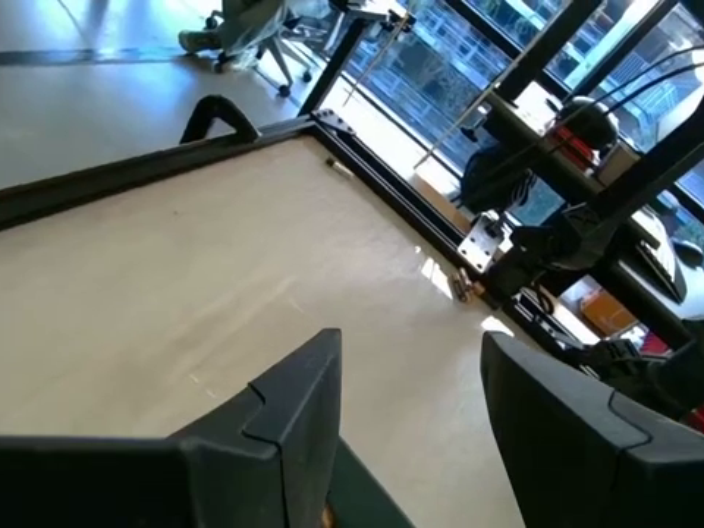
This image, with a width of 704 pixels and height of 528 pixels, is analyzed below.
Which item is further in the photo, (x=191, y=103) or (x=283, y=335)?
(x=191, y=103)

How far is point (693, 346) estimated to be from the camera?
49.3 cm

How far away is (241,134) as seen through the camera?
1.857ft

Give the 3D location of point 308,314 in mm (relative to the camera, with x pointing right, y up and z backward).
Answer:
(-41, -49, -457)

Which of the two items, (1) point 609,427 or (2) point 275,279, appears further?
(2) point 275,279

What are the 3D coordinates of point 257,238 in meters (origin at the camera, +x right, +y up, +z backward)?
(-0.096, 0.026, -0.487)

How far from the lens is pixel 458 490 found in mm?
415

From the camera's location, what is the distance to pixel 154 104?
1945 millimetres

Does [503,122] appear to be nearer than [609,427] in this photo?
No

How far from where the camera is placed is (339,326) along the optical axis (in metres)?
0.470

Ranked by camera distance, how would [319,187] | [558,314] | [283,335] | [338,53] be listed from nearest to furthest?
[283,335], [319,187], [558,314], [338,53]

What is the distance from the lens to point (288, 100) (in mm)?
2635

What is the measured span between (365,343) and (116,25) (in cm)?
234.9

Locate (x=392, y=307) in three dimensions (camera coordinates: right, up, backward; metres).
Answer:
(0.046, -0.049, -0.537)

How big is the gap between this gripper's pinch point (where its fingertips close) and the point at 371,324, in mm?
392

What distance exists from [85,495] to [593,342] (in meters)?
0.794

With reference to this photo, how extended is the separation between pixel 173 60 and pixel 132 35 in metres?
0.200

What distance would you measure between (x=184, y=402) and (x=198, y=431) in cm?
29.5

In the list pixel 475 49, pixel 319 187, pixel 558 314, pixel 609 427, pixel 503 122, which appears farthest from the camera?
pixel 475 49

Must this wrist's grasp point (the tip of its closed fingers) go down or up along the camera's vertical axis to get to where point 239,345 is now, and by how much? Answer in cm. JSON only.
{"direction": "down", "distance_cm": 4.6}

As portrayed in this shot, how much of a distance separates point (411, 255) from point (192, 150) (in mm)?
299

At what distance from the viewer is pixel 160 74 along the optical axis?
2121 millimetres

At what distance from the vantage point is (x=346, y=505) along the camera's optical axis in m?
0.312

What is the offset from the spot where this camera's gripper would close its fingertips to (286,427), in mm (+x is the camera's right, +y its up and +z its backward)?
(-19, -1, 47)

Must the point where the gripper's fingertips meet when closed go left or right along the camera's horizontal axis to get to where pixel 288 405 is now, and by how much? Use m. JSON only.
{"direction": "left", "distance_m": 0.020}

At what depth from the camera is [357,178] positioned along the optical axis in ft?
2.268

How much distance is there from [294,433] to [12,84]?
6.549 ft
